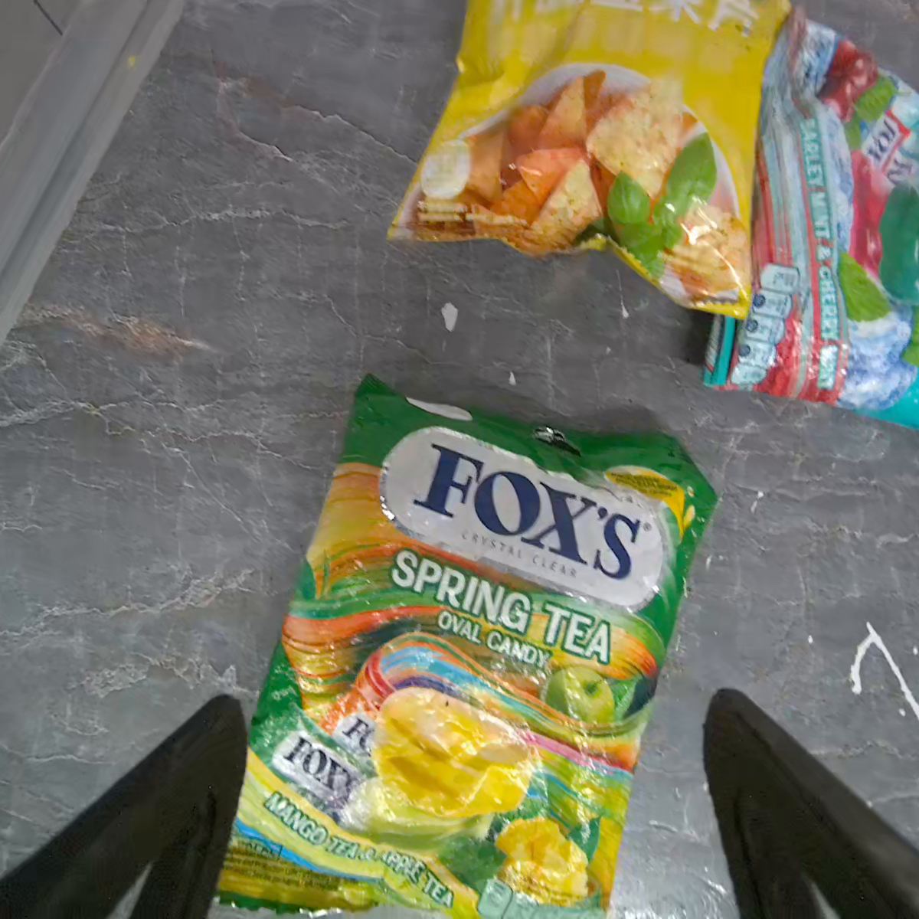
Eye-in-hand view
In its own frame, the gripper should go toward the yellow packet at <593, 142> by 0.038 m to the right and 0.093 m up.
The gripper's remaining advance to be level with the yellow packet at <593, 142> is 0.128 m.
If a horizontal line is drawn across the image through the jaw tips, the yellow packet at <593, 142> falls above it.
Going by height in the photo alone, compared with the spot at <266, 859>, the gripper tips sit higher.
